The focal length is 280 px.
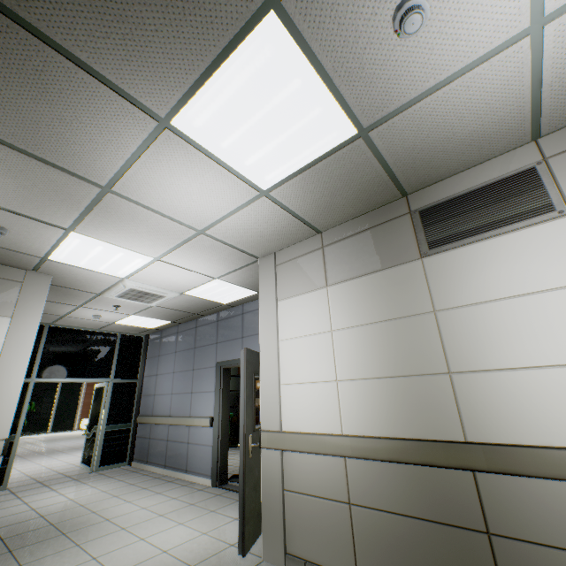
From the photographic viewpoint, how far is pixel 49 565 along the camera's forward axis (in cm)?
285

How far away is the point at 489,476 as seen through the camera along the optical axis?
1920 millimetres

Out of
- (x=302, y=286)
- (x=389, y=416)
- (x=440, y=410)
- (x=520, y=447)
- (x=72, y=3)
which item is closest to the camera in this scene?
(x=72, y=3)

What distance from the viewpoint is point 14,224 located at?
297cm

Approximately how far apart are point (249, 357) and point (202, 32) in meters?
3.11

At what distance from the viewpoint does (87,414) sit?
1736 centimetres

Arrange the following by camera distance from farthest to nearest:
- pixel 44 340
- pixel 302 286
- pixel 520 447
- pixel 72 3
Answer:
1. pixel 44 340
2. pixel 302 286
3. pixel 520 447
4. pixel 72 3

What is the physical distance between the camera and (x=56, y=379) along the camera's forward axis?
649cm

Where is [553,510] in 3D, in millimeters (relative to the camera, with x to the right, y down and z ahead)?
(1625, 1370, 1702)

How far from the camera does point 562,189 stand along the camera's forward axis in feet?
6.77

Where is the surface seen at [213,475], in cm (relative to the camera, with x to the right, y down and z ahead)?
(-127, 352, 518)

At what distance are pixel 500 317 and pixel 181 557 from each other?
376cm

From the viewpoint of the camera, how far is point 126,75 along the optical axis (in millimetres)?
1660

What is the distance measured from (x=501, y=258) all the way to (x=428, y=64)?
4.84 ft

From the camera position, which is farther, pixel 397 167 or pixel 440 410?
pixel 397 167

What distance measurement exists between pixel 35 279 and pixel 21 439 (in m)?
14.7

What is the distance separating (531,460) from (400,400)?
850 mm

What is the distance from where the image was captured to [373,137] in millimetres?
2141

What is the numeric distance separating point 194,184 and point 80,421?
67.6ft

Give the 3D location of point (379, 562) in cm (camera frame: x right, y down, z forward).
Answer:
(75, 216, 219)

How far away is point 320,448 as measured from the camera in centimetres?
268

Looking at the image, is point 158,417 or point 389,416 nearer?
point 389,416
